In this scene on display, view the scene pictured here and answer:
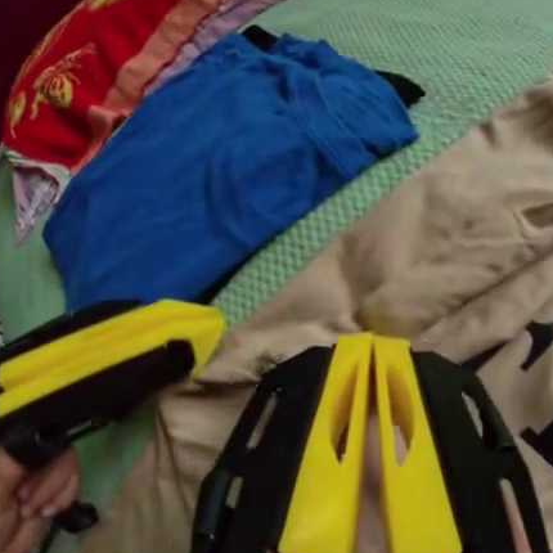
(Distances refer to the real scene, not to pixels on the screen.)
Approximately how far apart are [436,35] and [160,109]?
27.7cm

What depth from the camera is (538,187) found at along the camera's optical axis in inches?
6.71

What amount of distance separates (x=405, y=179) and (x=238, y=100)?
18.1cm

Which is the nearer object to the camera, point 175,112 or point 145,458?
point 145,458

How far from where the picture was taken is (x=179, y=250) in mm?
263

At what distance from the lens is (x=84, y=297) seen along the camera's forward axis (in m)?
0.311

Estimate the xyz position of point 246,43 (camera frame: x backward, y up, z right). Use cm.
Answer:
(-36.6, 25.6, -4.8)

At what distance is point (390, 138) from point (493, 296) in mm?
129

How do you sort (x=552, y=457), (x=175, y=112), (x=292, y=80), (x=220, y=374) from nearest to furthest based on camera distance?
(x=552, y=457) < (x=220, y=374) < (x=292, y=80) < (x=175, y=112)

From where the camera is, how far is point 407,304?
17.5 centimetres

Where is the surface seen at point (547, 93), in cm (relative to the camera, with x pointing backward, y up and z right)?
(-17.9, 13.3, 16.4)

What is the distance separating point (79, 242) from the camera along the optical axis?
345mm

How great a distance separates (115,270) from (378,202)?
21.5 cm

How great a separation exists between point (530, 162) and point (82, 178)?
41.2 cm

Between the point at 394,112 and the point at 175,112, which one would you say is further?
the point at 175,112

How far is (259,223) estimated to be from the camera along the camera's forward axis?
0.242 m

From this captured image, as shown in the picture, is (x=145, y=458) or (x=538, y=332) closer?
(x=538, y=332)

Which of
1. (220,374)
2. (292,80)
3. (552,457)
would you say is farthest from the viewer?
(292,80)

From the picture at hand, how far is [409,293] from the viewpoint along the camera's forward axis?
0.577ft

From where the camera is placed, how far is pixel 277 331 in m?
0.212

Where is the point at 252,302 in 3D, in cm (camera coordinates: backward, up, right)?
(-23.4, -1.6, -1.5)

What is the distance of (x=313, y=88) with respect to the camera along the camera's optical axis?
0.276 metres

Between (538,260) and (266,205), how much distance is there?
0.559 ft
